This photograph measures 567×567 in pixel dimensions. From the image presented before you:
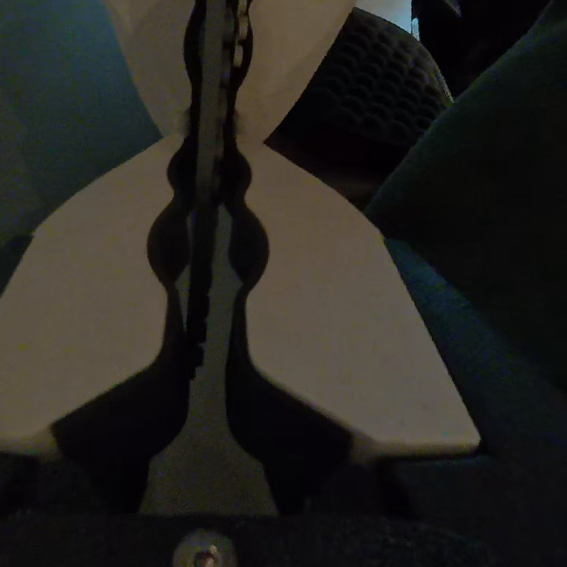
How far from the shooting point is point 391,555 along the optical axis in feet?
0.187

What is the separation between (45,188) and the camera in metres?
0.188

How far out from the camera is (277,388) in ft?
0.240

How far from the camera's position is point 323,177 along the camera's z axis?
0.297 m

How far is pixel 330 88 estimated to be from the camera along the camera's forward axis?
0.300 metres
